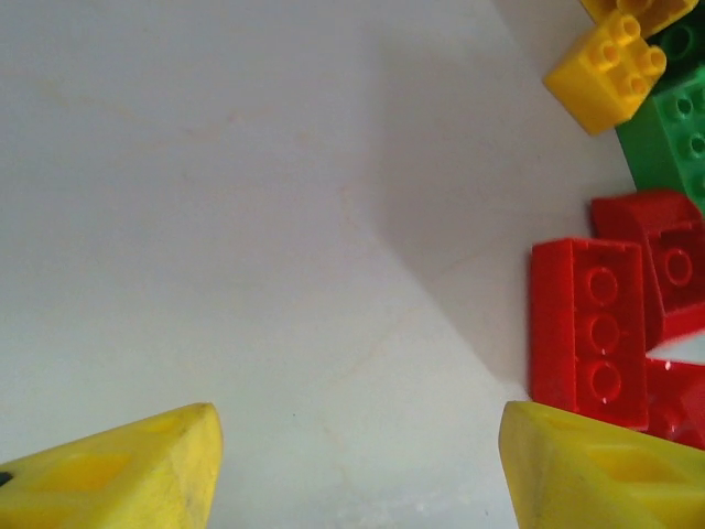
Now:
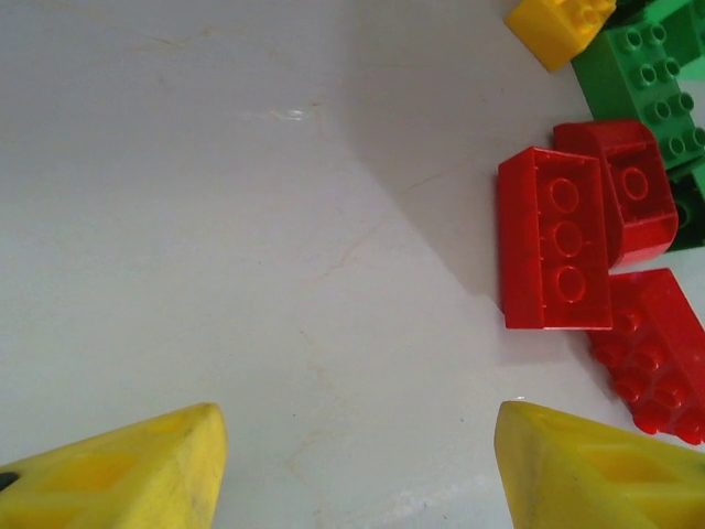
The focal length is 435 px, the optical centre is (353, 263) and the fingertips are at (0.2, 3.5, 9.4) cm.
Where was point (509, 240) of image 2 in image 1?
[542, 328]
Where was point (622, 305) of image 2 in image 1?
[660, 405]
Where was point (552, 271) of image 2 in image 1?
[587, 367]
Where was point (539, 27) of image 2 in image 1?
[581, 93]
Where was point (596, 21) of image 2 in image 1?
[643, 89]
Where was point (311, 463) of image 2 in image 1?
out of view
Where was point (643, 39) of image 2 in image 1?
[695, 104]
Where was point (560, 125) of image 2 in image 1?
[599, 199]
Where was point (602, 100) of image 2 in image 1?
[645, 166]
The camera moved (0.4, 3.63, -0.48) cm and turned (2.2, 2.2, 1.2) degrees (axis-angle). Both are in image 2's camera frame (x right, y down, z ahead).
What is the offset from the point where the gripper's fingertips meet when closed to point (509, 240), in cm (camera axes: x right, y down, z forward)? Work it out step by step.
Match in image 1: (542, 328)
Lens distortion: small
Without the rotation = (542, 328) rotated by (-2.2, -2.2, -1.2) degrees = (525, 340)
Parallax in y = 340 − 240 = 100 px
Pixels from centre = 340 − 263 = 77 px
Depth = (focal length × move down − pixels from centre × move ahead) / parallax = (435 × 3.63 − 77 × (-0.48)) / 100 = (1579.05 − (-36.96)) / 100 = 1616.01 / 100 = 16.2 cm
Right of the camera = (x − centre x) × depth / focal length = (509 − 353) × 16.2 / 435 = 5.8 cm
Down from the camera = (y − centre y) × depth / focal length = (240 − 263) × 16.2 / 435 = -0.9 cm
From the fingertips = (right, down, depth) − fingertips = (5.8, -0.9, 16.2) − (0.2, 3.5, 9.4) = (5.6, -4.4, 6.8) cm
Would the fingertips close on that exact spot? no
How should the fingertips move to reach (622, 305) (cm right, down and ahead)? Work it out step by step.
Match in image 1: (660, 405)
Lens distortion: small
Without the rotation = (660, 405) rotated by (-2.2, -2.2, -1.2) degrees = (642, 414)
Parallax in y = 414 − 305 = 109 px
Pixels from centre = 414 − 263 = 151 px
Depth = (focal length × move down − pixels from centre × move ahead) / parallax = (435 × 3.63 − 151 × (-0.48)) / 109 = (1579.05 − (-72.48)) / 109 = 1651.53 / 109 = 15.2 cm
Right of the camera ≈ 9.6 cm
Down from the camera ≈ 1.5 cm
From the fingertips = (right, down, depth) − fingertips = (9.6, 1.5, 15.2) − (0.2, 3.5, 9.4) = (9.4, -2.0, 5.8) cm
Would the fingertips close on that exact spot? no
